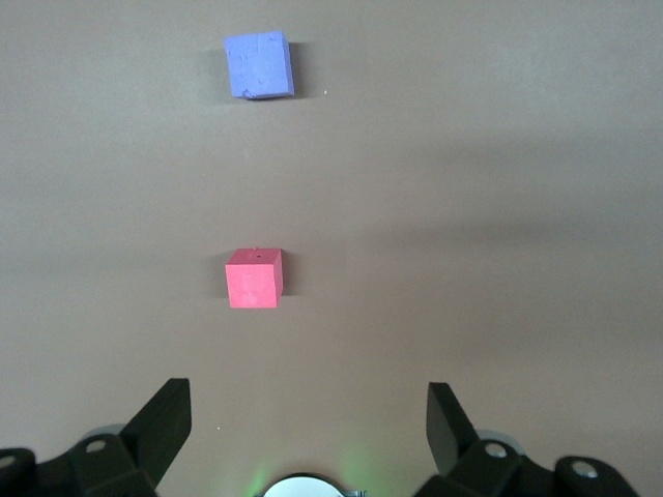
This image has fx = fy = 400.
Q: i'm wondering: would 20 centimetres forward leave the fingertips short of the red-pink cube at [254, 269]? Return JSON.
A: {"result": true}
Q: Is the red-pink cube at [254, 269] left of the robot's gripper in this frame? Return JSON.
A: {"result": true}
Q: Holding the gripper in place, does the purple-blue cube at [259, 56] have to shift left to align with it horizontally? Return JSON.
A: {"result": false}
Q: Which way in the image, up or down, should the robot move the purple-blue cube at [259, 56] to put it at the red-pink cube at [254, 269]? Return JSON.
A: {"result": "down"}
